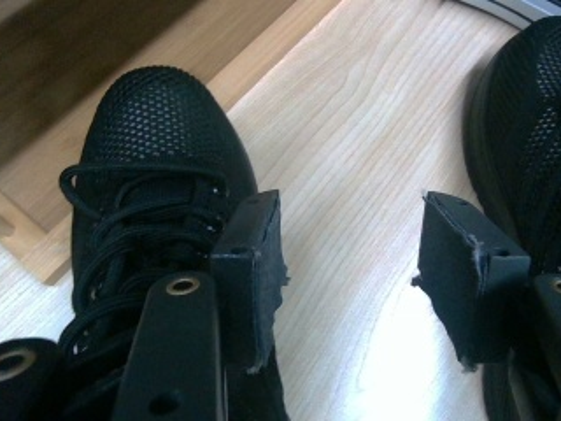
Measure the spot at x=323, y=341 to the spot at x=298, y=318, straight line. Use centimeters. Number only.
1.9

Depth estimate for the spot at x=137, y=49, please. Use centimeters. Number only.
28.2

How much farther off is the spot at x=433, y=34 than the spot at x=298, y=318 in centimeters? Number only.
6.6

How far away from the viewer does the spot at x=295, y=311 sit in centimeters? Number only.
22.4

